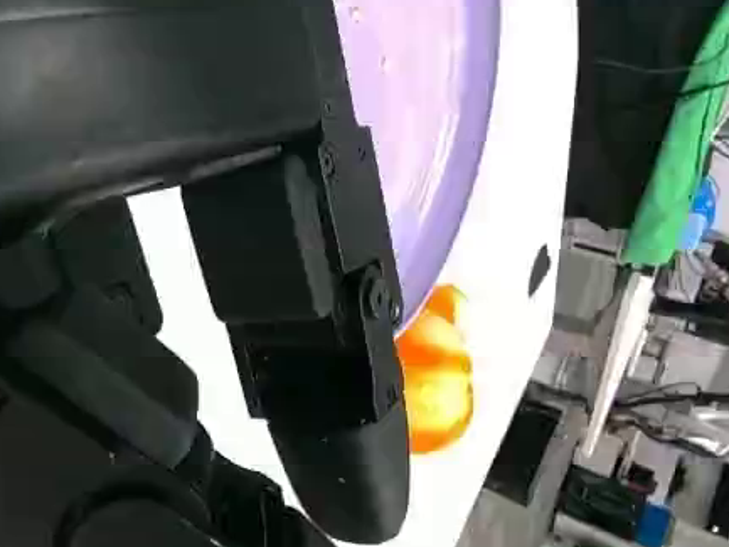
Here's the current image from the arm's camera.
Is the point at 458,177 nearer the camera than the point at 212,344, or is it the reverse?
The point at 212,344
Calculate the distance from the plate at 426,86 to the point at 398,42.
3.6 cm
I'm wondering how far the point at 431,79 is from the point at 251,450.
19.1 cm
